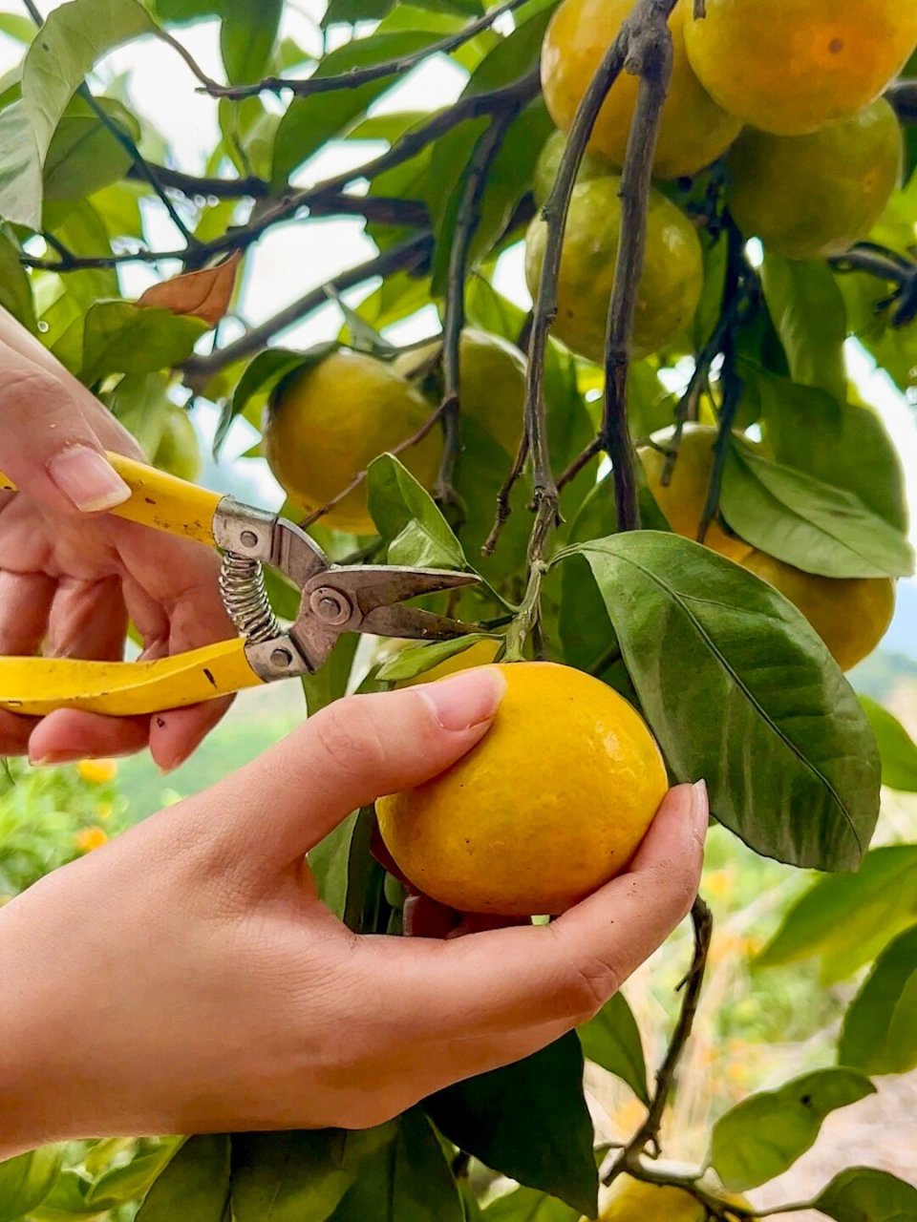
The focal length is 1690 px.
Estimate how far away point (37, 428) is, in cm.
41.2
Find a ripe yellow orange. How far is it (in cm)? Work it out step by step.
Location: (533, 799)
Opposite edges: (418, 887), (641, 719)
Size in pixels = sqrt((641 - 418)^2 + (887 - 719)^2) = 279 px
Physical size ≈ 5.6 cm
Depth = focal length * physical size / size in pixels = 1690 * 5.6 / 279 = 33.9 cm
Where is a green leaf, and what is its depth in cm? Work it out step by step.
Location: (750, 697)
Opposite edges: (623, 536), (860, 858)
Size in pixels = sqrt((860 - 623)^2 + (858 - 536)^2) = 400 px
Physical size ≈ 8.4 cm
Depth = focal length * physical size / size in pixels = 1690 * 8.4 / 400 = 35.5 cm
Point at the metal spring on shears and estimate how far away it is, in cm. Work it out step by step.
Location: (247, 599)
Opposite edges: (230, 551), (262, 641)
Size in pixels = sqrt((262 - 230)^2 + (641 - 551)^2) = 96 px
Physical size ≈ 2.5 cm
Depth = focal length * physical size / size in pixels = 1690 * 2.5 / 96 = 44.0 cm
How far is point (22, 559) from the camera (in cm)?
55.9
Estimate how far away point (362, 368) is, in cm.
50.0
